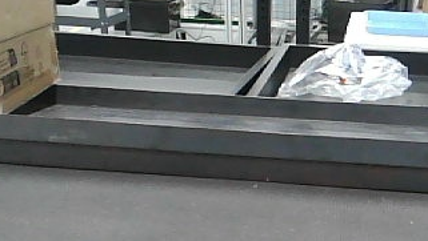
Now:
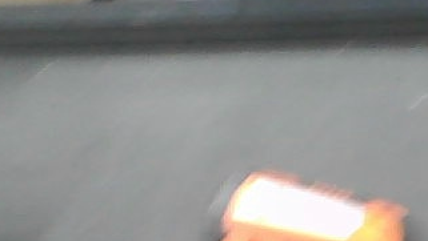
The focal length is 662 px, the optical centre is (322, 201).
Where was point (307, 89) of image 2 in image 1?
[215, 223]
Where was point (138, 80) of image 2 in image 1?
[45, 196]
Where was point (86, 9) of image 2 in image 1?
[2, 120]
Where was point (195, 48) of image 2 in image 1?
[110, 169]
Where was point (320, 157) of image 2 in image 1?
out of view
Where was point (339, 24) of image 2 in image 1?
[254, 162]
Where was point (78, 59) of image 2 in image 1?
out of view
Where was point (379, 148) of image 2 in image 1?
out of view
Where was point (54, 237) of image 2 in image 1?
out of view
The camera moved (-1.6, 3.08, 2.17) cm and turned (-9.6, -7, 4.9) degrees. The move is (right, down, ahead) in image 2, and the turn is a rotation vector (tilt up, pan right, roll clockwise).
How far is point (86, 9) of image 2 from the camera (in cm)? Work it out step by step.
Same point in image 1: (2, 120)
Lens distortion: too large to triangulate
Estimated depth: about 96.3 cm
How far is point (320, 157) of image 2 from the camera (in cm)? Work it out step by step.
Same point in image 1: out of view, so can't triangulate
Estimated depth: about 67.5 cm
